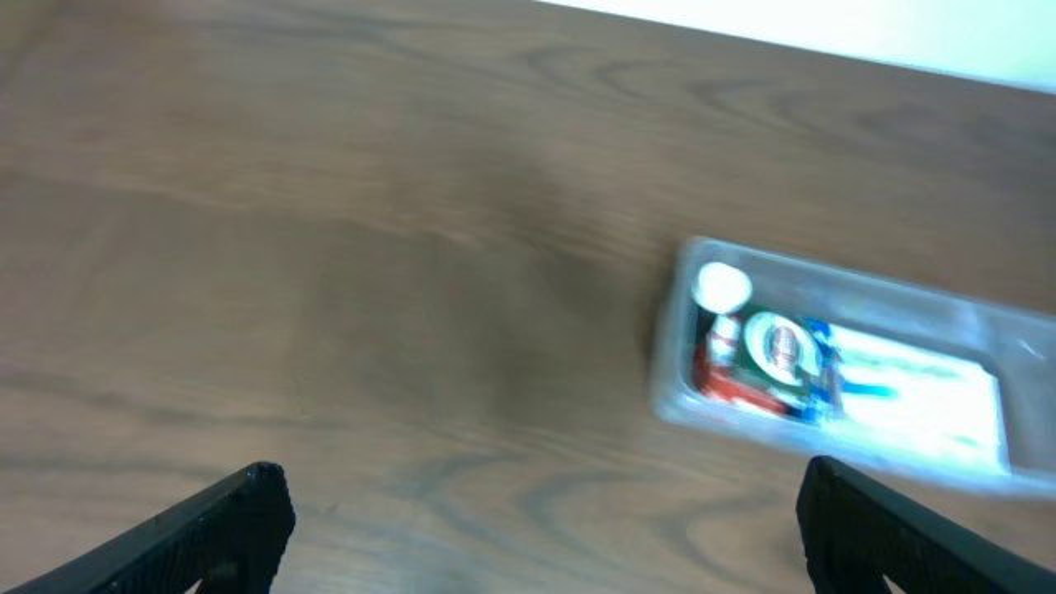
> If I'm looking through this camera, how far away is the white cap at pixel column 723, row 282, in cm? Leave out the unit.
40.5
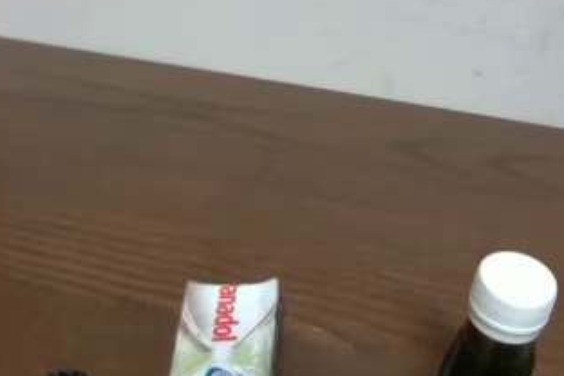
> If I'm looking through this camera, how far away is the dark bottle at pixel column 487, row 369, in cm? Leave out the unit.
22.0
